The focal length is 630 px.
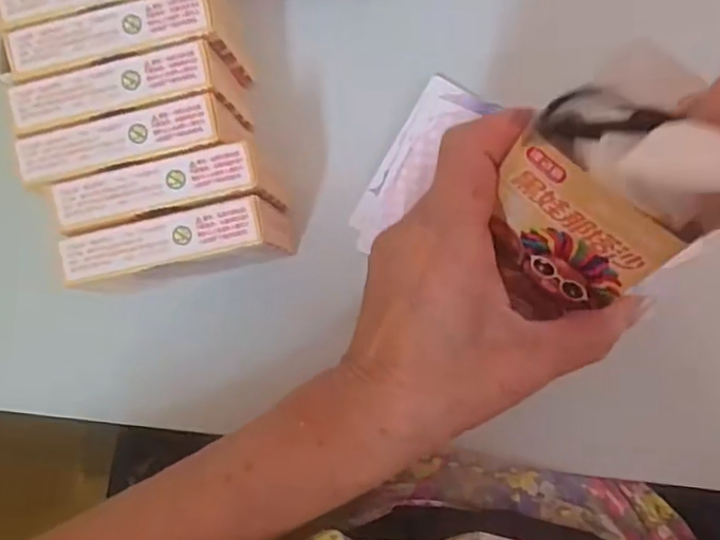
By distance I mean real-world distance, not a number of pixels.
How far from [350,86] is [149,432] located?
0.930 ft

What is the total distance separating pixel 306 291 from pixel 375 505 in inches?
4.72

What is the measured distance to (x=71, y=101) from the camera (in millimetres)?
278

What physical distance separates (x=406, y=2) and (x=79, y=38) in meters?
0.15

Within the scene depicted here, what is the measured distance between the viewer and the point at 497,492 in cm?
28.0

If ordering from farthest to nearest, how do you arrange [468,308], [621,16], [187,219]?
[621,16]
[187,219]
[468,308]

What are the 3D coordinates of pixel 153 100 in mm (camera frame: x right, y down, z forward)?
(-86, -70, 276)

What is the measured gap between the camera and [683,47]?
1.069 feet

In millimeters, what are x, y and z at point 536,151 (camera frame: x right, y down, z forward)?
(59, -39, 210)

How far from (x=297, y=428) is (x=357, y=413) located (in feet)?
0.08

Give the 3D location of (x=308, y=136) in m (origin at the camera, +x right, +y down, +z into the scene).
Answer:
(-0.026, -0.067, 0.333)

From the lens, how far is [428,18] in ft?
1.07

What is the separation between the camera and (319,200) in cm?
33.2

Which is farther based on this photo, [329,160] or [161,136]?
[329,160]

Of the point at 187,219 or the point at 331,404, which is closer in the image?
the point at 331,404

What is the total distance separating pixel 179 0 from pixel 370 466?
207 mm

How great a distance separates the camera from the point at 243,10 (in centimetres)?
33.5

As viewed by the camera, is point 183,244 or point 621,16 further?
point 621,16

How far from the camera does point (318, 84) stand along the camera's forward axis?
330 millimetres

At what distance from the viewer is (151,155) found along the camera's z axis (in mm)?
276

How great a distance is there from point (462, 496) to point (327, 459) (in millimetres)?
79

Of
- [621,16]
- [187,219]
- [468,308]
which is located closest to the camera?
[468,308]

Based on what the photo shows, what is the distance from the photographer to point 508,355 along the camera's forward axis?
0.23m
